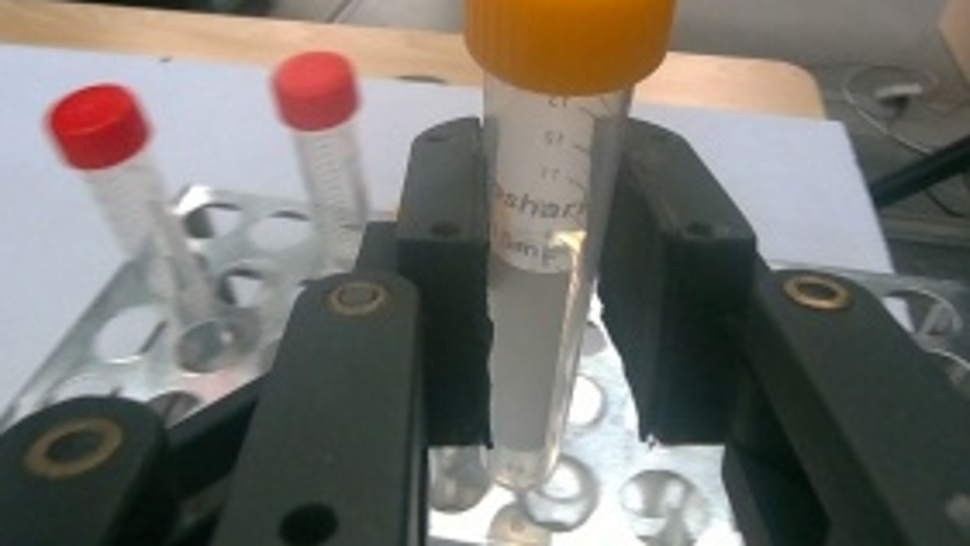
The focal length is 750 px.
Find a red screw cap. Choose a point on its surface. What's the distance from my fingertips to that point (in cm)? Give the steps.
Where the fingertips would meet: at (548, 247), depth ≈ 11.2 cm
Red screw cap: at (94, 119), depth ≈ 17.0 cm
Forward = object depth − fingertip depth = 17.0 − 11.2 = 5.8 cm
Right of the fingertips ≈ -9.9 cm
Down from the fingertips ≈ -2.5 cm
Straight-line distance = √(forward² + right² + down²) = √(5.8² + (-9.9)² + (-2.5)²) = 11.7 cm
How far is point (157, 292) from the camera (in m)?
0.207
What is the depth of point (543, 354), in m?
0.103
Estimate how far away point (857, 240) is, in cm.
33.1
